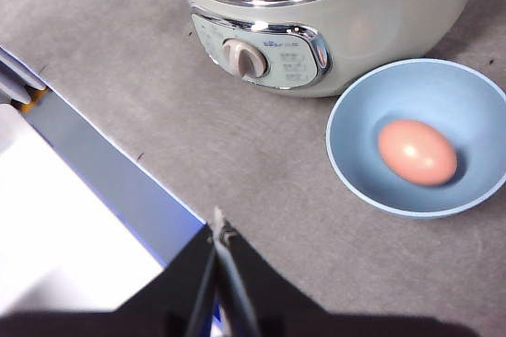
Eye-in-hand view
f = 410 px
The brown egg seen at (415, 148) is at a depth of 30 cm.
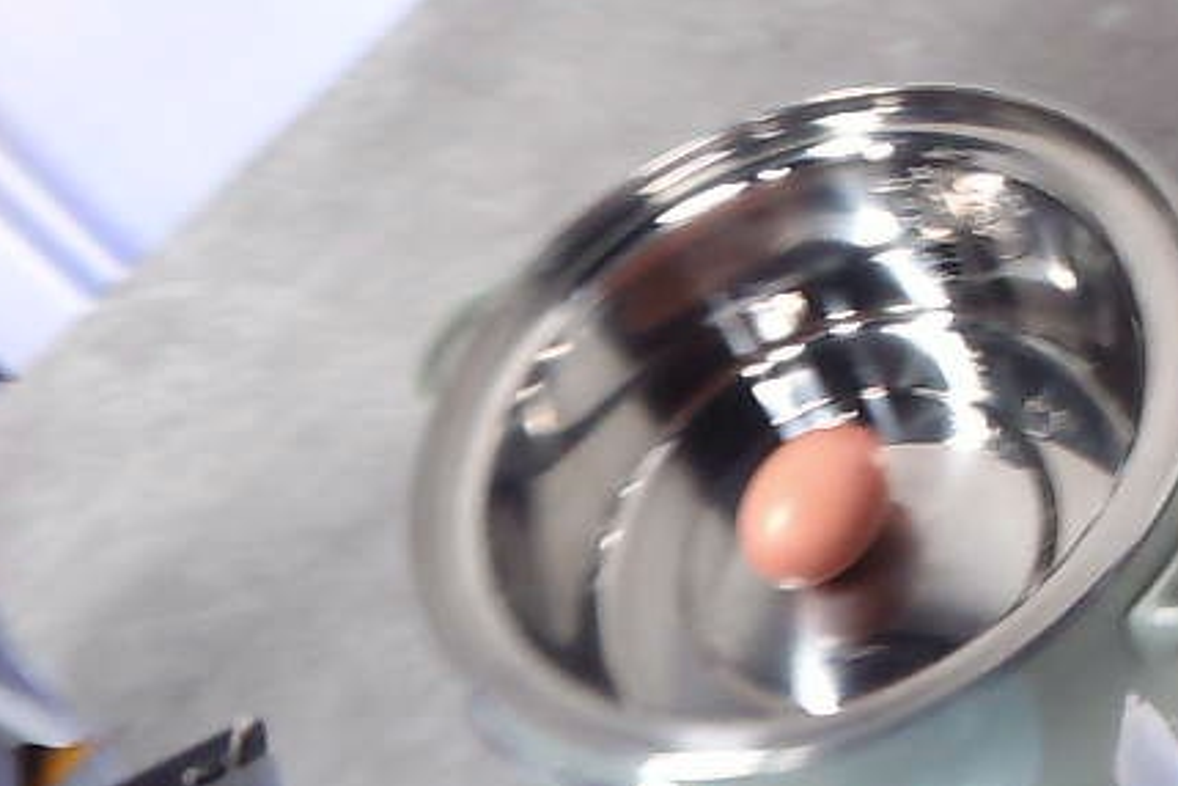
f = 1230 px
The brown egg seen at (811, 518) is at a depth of 38 cm.
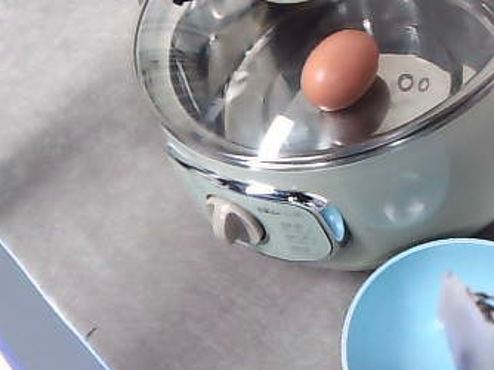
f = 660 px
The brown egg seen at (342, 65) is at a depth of 42 cm.
